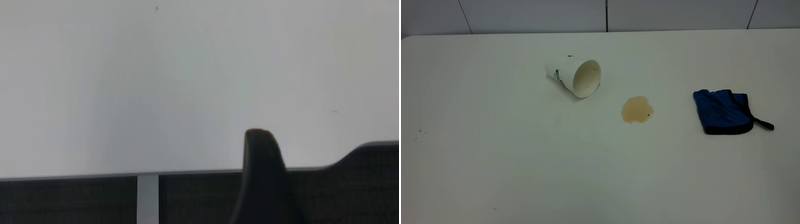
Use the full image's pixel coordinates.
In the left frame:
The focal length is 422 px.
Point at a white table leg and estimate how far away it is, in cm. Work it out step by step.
Pixel: (147, 200)
Opposite edges: (137, 199), (158, 199)
Size in pixels = 158 - 137 = 21 px
Actual size ~ 6.0 cm
Distance = focal length * actual size / size in pixels = 422 * 6.0 / 21 = 120.6 cm
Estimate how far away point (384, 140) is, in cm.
12.3
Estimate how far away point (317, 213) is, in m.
1.20
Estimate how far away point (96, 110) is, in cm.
52.9
